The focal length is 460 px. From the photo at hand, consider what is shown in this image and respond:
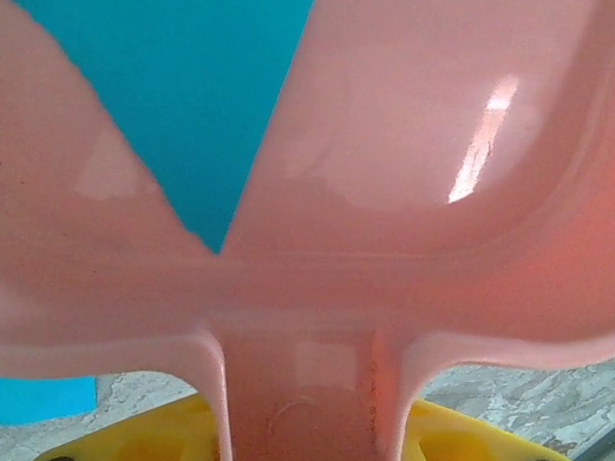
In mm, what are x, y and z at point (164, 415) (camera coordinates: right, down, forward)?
(-21, 28, 68)

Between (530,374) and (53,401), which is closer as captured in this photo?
(53,401)

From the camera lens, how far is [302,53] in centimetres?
8.6

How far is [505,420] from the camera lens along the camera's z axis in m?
0.182

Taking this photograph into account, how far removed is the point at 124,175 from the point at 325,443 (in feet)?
0.203

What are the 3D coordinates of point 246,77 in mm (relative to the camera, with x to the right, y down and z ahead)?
(-11, -29, 86)

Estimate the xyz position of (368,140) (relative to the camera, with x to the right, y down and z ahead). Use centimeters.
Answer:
(1.2, -1.8, 9.2)

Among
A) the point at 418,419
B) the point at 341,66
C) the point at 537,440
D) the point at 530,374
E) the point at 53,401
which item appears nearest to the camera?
the point at 418,419

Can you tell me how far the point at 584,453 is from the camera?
0.728 ft

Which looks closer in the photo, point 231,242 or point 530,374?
point 231,242

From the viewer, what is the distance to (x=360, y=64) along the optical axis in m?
0.088

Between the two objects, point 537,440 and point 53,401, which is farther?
point 537,440

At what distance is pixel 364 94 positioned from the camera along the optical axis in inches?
3.54

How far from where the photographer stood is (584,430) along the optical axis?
193mm

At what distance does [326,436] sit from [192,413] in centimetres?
2.1

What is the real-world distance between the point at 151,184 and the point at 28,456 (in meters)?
0.132

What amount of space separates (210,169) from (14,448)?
13.8 cm

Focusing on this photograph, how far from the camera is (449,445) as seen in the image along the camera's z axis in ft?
0.215

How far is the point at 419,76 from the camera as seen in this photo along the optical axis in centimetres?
9.0

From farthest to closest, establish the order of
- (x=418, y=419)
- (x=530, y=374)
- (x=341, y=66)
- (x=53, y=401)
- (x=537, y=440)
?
(x=537, y=440), (x=530, y=374), (x=53, y=401), (x=341, y=66), (x=418, y=419)

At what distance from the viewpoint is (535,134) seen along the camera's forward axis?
94 mm

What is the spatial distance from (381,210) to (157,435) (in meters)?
0.058
